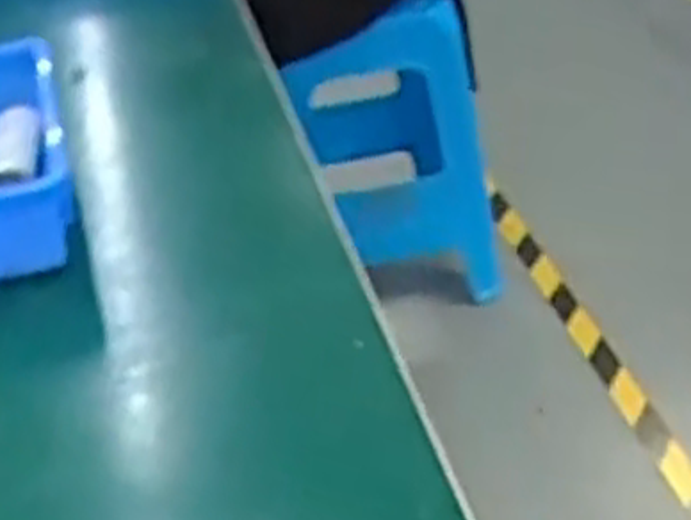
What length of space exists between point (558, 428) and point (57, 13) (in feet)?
2.831

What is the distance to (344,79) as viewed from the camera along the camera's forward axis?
1951mm

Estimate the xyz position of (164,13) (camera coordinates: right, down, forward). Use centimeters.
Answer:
(-20.4, -27.8, 148.5)

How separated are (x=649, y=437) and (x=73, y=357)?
1.203 metres

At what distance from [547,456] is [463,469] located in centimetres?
11.4

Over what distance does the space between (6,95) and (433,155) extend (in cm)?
128.4

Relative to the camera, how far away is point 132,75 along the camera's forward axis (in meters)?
1.607

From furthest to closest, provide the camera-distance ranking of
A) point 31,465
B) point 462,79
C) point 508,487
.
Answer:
point 462,79 → point 508,487 → point 31,465

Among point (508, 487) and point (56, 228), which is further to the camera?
point (508, 487)

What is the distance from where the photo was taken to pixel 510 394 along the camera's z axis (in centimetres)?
181.9

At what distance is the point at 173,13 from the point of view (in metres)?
1.485

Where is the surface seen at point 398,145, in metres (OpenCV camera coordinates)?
(0.084, -0.185, 2.120)

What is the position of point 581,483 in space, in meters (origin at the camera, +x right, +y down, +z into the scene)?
(0.314, 0.297, 1.752)

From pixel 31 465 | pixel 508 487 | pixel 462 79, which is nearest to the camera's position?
pixel 31 465

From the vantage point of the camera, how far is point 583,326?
1.938 m

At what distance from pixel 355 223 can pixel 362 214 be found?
2.3cm

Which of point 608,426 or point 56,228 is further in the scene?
point 608,426

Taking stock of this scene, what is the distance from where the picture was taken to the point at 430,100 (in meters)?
2.025

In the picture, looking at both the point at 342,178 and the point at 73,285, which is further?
the point at 342,178

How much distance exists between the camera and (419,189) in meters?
2.056

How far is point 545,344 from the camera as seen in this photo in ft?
6.221

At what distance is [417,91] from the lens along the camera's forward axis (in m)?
2.024

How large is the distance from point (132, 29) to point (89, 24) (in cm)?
5.0
